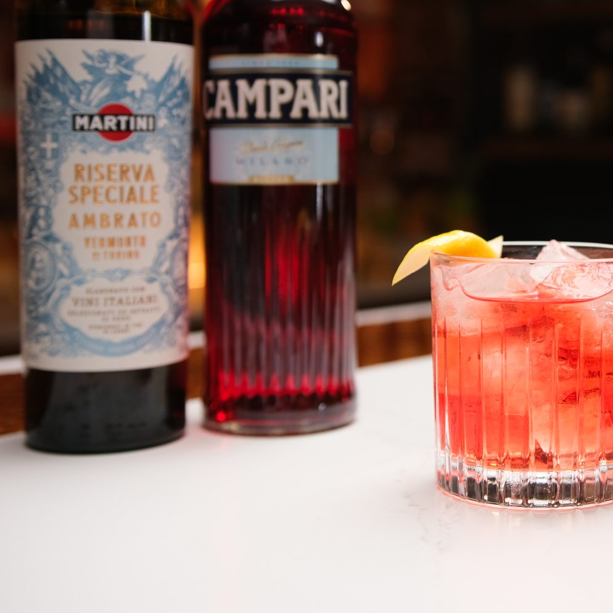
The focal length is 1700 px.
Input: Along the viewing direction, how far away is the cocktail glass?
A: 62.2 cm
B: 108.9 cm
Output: A
